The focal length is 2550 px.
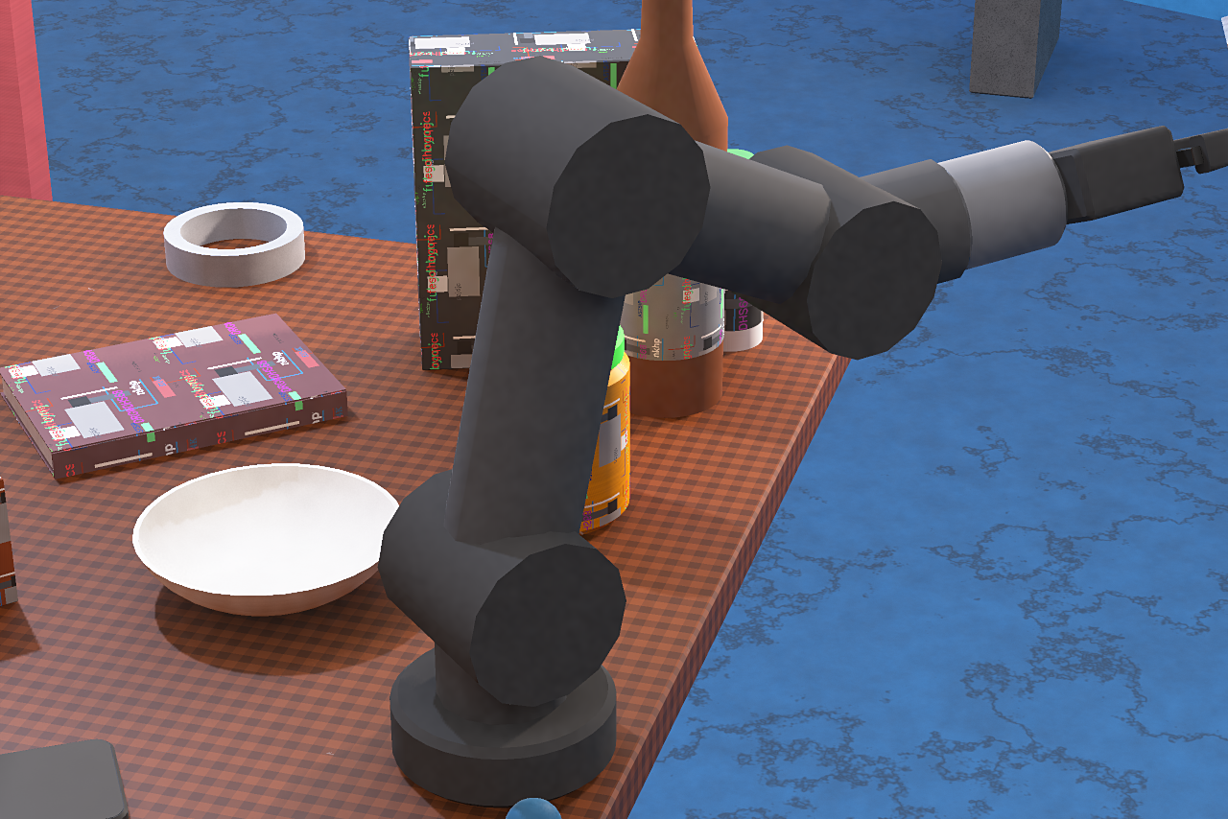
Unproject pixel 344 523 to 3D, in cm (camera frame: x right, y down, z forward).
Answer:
(-15.4, 6.5, 145.6)

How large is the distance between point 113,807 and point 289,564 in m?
0.24

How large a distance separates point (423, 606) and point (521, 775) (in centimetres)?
9.4

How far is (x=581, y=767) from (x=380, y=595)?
0.22m

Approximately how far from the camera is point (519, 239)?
1144mm

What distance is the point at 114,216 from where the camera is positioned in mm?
1902

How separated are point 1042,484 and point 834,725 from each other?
65.8cm

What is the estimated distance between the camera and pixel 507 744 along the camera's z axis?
48.01 inches

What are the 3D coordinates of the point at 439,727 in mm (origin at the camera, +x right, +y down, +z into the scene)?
(-84, 154, 1233)

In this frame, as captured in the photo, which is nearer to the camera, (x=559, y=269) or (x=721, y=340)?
(x=559, y=269)

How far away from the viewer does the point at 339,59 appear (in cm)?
495.7

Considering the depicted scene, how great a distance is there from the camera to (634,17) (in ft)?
17.03

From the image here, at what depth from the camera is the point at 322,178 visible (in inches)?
173.13

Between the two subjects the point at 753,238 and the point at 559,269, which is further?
the point at 753,238

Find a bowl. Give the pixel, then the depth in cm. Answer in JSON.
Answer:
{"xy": [266, 537], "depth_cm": 145.9}

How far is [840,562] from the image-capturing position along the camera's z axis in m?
3.22

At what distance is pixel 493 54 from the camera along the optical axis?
159.3 cm

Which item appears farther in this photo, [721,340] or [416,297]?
[416,297]
